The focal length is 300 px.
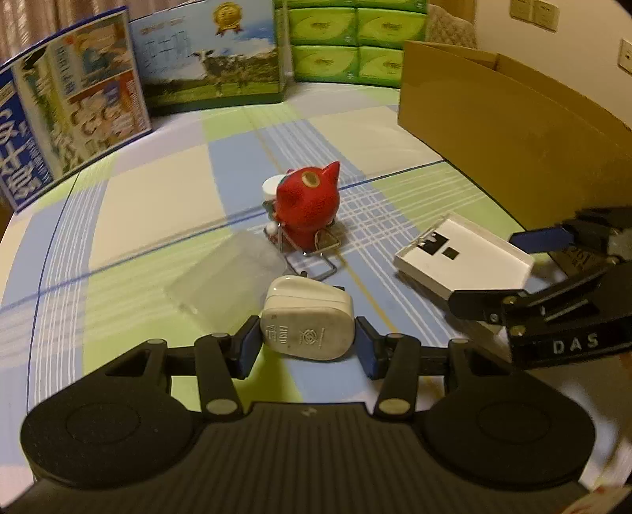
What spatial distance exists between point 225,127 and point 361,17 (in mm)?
328

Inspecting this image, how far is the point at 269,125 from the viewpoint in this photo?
388 mm

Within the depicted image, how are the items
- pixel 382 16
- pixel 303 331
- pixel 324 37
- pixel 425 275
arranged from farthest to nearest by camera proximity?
pixel 324 37, pixel 382 16, pixel 425 275, pixel 303 331

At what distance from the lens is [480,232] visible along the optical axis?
0.210 m

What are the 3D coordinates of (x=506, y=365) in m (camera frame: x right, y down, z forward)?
(0.060, 0.035, 0.070)

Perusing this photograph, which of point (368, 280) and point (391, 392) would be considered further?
point (368, 280)

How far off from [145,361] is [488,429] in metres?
0.100

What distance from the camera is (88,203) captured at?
0.290 metres

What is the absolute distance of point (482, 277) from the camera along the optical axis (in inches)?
7.23

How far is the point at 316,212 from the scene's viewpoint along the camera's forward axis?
19.1 centimetres

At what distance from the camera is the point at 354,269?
21.7 cm

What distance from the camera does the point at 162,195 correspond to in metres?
0.289

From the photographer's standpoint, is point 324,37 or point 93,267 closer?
point 93,267

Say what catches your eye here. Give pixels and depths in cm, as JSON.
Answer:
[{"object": "checked cloth", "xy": [158, 206], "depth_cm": 27.8}, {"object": "white plug", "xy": [306, 330], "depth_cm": 14.4}]

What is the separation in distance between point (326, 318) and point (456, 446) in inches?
3.88

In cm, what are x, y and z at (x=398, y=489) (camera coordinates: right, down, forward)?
(1.5, 4.1, 3.6)

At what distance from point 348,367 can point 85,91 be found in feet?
1.543

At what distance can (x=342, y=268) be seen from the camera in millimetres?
218
